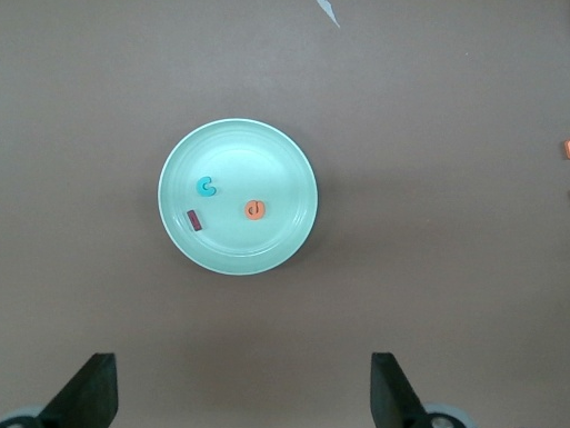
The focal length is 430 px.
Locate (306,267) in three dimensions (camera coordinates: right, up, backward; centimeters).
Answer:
(2.8, -7.1, -58.0)

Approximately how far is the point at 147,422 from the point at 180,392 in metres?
0.07

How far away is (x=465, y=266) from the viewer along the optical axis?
22.99 inches

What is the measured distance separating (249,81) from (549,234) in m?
0.44

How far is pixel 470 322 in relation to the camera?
1.976 ft

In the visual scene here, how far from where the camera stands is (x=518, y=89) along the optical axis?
0.53 meters

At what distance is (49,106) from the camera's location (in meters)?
0.53

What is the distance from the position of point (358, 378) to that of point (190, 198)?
34.4cm

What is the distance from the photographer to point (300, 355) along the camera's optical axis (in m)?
0.61

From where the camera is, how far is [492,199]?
22.24 inches

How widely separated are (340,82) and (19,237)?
1.534 ft

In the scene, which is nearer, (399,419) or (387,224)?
(399,419)

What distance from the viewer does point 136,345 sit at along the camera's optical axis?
23.66 inches

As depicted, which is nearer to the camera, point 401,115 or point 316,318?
point 401,115

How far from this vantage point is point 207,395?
620mm

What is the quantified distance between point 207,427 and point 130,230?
310mm

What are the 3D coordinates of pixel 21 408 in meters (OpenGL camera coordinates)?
(-0.383, -0.283, -0.620)

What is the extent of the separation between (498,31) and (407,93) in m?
0.13

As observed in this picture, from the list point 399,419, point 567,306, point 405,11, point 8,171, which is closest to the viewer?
point 399,419

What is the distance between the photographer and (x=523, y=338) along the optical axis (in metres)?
0.61

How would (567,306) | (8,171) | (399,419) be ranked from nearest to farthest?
1. (399,419)
2. (8,171)
3. (567,306)

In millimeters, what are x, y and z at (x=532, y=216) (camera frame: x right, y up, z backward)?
(325, -3, -571)

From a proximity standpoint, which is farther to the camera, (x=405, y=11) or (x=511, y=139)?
(x=511, y=139)
